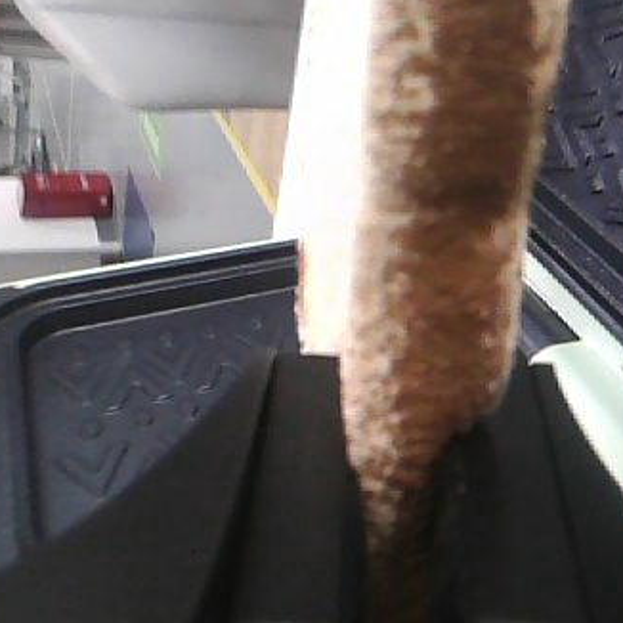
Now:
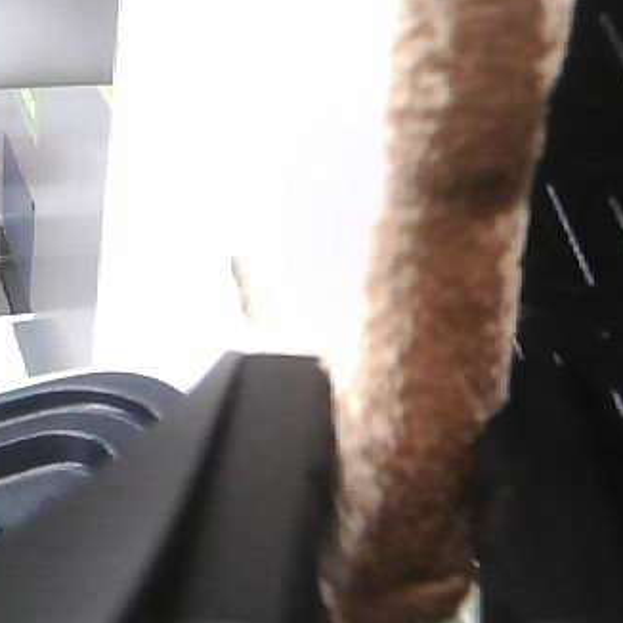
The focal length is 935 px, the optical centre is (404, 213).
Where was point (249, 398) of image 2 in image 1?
on the gripper
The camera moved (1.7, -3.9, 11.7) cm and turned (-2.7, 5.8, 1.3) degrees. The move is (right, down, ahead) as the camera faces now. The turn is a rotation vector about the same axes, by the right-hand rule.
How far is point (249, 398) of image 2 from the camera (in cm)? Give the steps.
Match in image 1: it moves with the camera, so can't triangulate
Depth ≈ 10.3 cm
